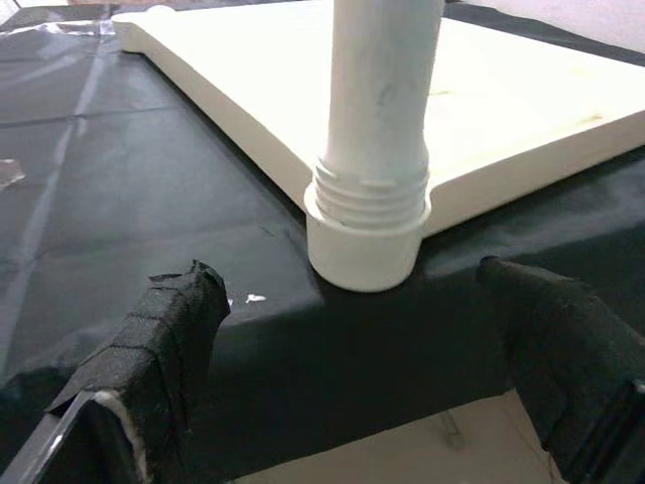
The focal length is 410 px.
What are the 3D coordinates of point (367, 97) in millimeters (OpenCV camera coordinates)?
(13, -45, 125)

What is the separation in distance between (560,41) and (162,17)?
550 millimetres

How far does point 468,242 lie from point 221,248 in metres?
0.124

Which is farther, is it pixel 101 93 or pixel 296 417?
pixel 101 93

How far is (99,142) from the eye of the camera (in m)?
0.312

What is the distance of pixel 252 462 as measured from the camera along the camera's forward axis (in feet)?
0.662

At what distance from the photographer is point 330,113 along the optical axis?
13.5cm

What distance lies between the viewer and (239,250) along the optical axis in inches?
8.24

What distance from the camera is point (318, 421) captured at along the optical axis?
0.202 m

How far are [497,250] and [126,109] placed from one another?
1.102ft

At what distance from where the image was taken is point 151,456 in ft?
0.219

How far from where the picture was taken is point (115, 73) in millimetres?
456

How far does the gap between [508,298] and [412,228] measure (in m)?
0.070

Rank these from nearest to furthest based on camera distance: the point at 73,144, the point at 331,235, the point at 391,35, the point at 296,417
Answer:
the point at 391,35, the point at 331,235, the point at 296,417, the point at 73,144

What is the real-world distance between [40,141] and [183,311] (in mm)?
316

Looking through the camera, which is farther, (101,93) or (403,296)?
(101,93)

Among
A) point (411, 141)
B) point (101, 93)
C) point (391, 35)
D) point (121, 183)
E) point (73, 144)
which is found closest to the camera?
point (391, 35)

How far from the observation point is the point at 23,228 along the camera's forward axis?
224 millimetres

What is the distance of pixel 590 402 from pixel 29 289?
0.214m

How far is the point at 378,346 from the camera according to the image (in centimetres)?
18.9

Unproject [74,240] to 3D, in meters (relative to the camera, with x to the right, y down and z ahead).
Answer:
(-0.132, -0.002, 0.215)

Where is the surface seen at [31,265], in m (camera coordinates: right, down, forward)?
(-0.143, 0.011, 0.199)
